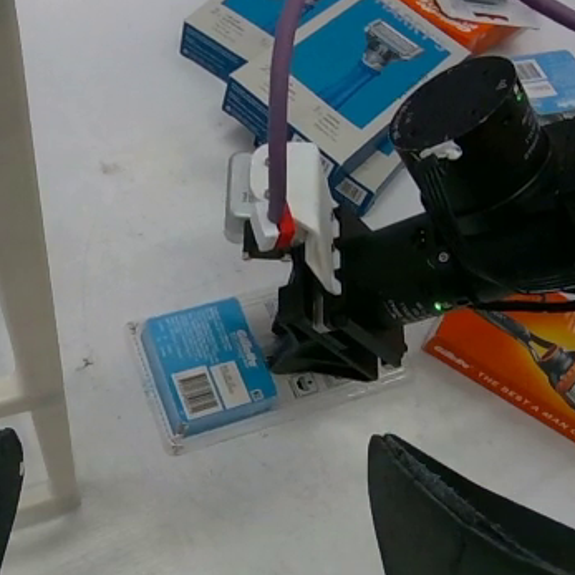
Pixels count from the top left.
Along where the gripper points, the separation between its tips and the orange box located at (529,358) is 23 centimetres.
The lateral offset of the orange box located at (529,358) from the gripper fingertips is 23 centimetres to the right.
